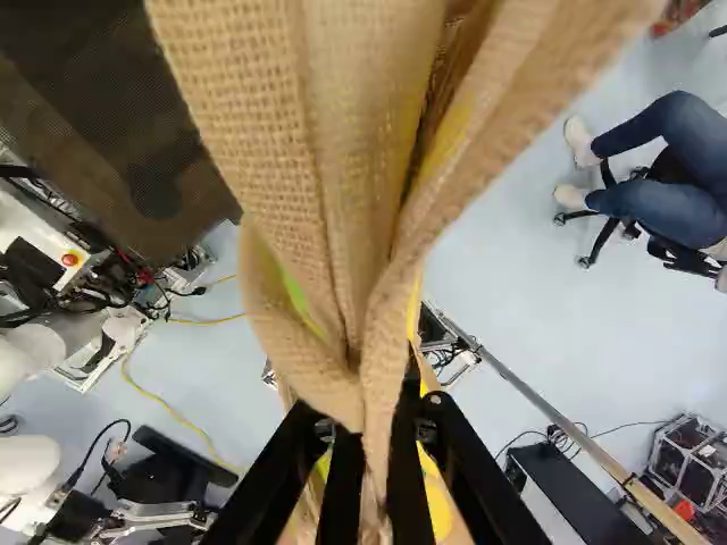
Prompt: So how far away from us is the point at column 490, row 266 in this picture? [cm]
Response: about 149.6 cm

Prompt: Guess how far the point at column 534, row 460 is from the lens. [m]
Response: about 1.909 m

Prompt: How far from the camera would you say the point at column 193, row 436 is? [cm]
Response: about 136.9 cm

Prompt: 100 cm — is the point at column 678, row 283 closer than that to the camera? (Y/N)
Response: N

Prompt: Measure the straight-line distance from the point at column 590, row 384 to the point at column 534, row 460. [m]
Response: about 0.682 m

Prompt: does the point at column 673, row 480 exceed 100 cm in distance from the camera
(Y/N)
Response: Y

